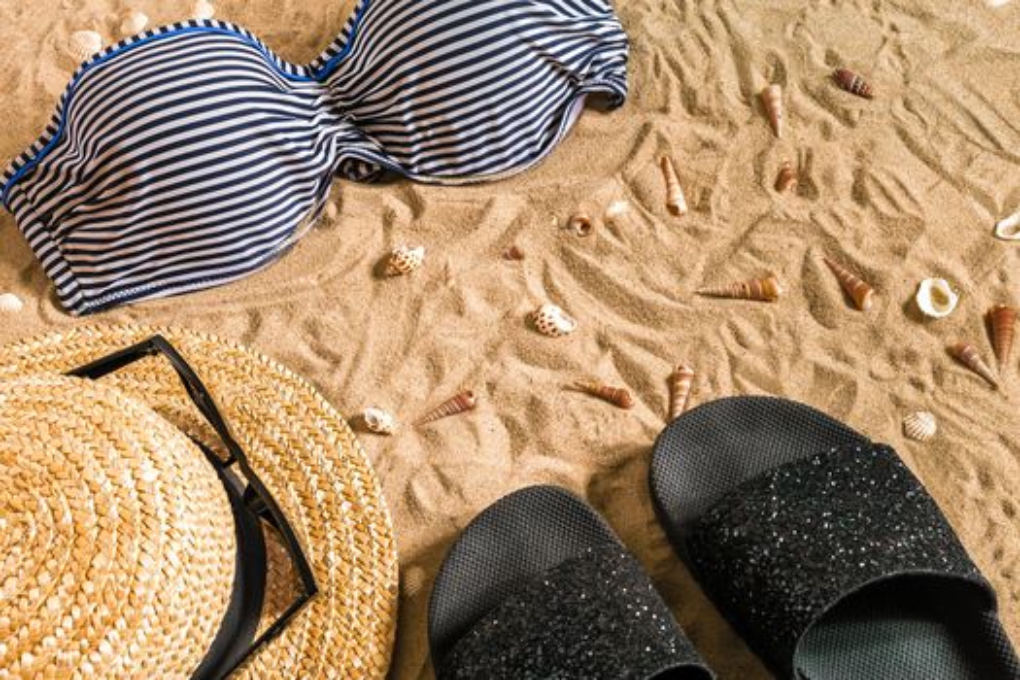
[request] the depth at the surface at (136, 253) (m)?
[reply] 0.700m
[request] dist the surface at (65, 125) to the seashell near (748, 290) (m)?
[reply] 0.337m
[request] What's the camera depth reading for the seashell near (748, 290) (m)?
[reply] 0.680m
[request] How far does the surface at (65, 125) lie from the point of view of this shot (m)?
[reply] 0.702m
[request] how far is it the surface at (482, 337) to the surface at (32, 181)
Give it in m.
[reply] 0.236m
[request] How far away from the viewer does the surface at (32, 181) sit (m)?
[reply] 0.713m
